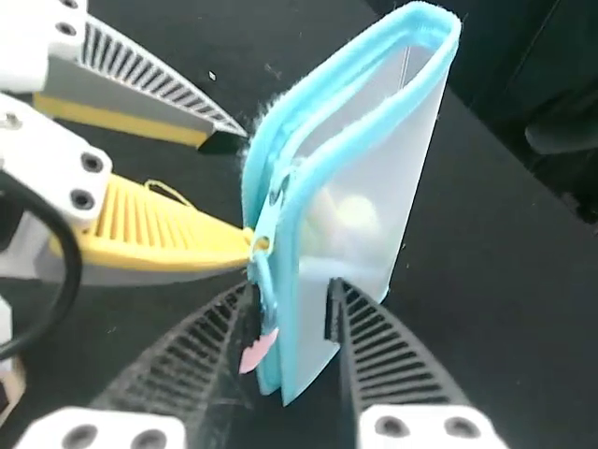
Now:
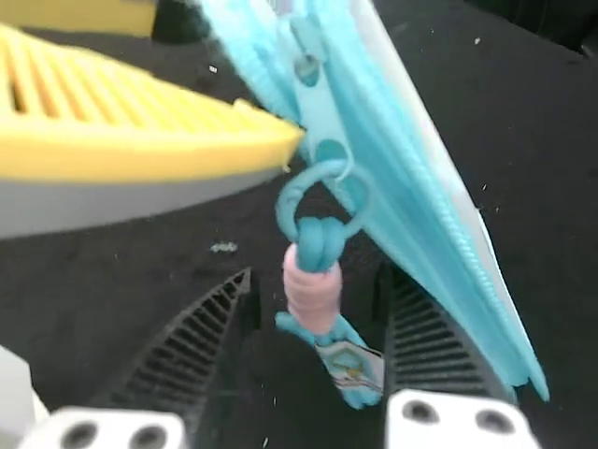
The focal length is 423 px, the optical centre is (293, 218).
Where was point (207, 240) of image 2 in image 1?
hidden
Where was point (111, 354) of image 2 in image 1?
[75, 310]
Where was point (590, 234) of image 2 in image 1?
[461, 286]
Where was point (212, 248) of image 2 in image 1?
hidden
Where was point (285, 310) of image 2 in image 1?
hidden
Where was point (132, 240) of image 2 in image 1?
hidden
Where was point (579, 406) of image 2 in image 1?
hidden
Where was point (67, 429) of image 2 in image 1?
on the gripper
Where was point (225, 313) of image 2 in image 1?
on the gripper
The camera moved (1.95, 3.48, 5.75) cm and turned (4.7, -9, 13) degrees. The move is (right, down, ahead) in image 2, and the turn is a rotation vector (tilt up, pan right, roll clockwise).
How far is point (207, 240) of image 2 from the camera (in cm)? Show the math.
Same point in image 1: hidden, so can't triangulate
Depth by eye ~ 26.5 cm
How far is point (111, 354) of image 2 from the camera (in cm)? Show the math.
Same point in image 1: (75, 310)
Lens distortion: small
Corrected for the turn = (75, 310) rotated by (-4.7, 9, -13) degrees = (177, 378)
Parallax in x = 177 - 111 = 66 px
Pixels from centre = 177 - 293 = -116 px
Depth = (focal length * move right - pixels from centre * move ahead) / parallax = (423 * 1.95 - (-116) * 5.75) / 66 = (824.85 - (-667)) / 66 = 1491.85 / 66 = 22.6 cm
